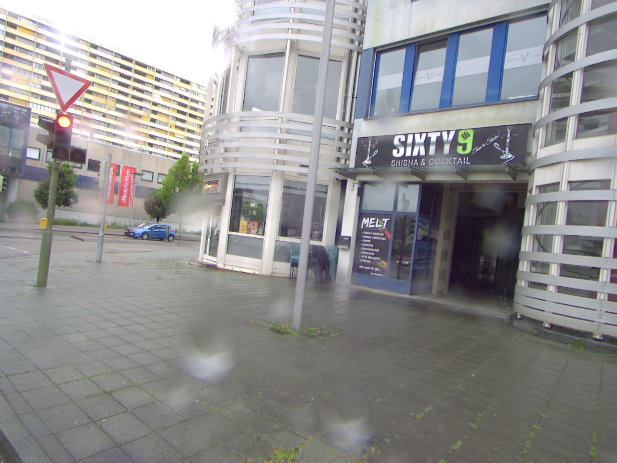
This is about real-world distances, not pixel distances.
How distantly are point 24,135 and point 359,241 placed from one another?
1733 inches

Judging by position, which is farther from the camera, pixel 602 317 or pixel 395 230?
pixel 395 230

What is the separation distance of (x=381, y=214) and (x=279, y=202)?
3.32 metres

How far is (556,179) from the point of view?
7091 millimetres

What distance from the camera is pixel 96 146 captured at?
168 ft

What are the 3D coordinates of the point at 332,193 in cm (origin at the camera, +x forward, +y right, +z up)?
(1256, 77, 119)

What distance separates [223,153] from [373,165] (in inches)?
197

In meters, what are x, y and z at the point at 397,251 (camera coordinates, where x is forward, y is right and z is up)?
(11.06, 2.55, -0.56)

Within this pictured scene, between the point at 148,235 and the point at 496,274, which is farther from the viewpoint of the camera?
the point at 148,235

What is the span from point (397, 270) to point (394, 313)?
3.23 metres

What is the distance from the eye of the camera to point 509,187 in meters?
11.0

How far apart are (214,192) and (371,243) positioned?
19.6 ft

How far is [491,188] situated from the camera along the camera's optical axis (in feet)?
37.1

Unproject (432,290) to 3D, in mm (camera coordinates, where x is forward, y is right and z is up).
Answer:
(11928, 3854, -1755)

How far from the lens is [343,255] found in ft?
38.9

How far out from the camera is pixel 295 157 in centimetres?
1201

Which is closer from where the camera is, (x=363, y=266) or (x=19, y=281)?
(x=19, y=281)

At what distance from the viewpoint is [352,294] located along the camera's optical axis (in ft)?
38.1

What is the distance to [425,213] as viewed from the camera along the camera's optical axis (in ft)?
36.1

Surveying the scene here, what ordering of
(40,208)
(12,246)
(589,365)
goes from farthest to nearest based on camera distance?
1. (40,208)
2. (12,246)
3. (589,365)

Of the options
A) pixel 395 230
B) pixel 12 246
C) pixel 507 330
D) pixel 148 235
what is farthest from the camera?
pixel 148 235

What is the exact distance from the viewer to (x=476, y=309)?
9.49 meters

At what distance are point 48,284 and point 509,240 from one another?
15683 mm
